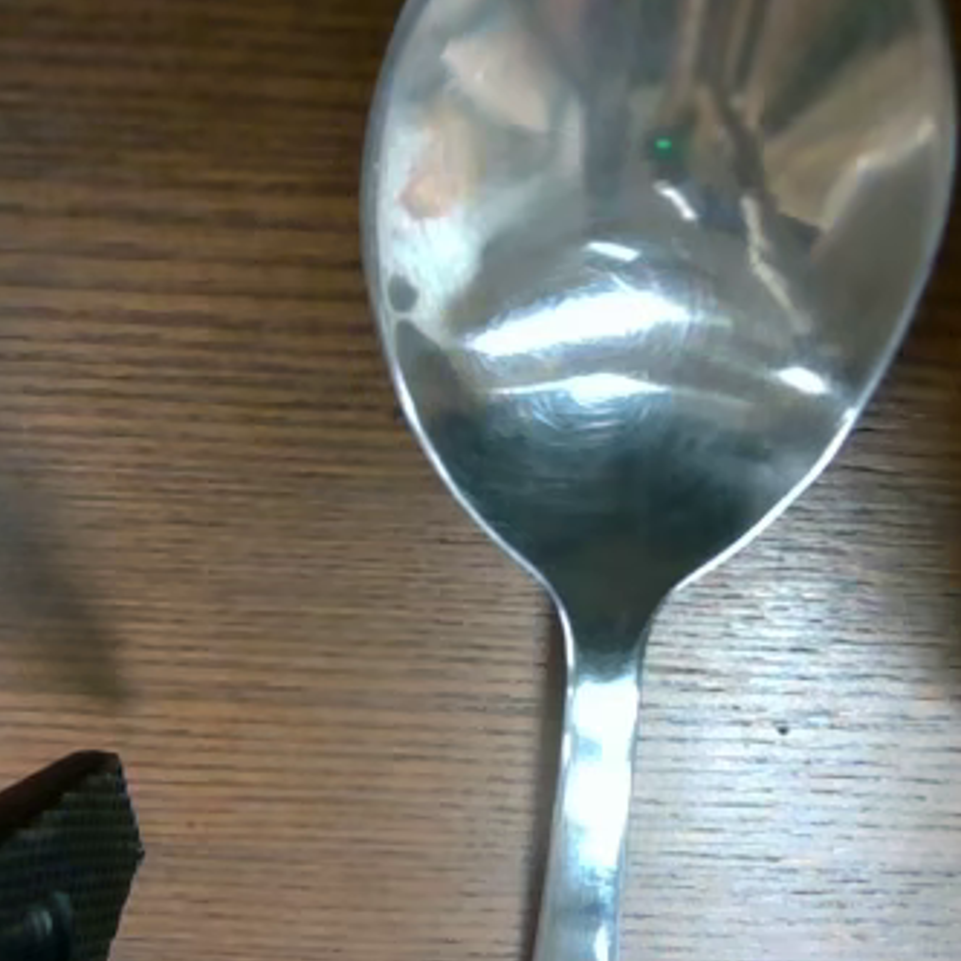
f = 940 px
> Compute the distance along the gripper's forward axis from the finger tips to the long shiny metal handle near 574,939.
9 mm.
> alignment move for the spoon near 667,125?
7 mm right; 64 mm up.
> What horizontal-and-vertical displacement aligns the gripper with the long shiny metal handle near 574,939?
1 mm right; 32 mm down.
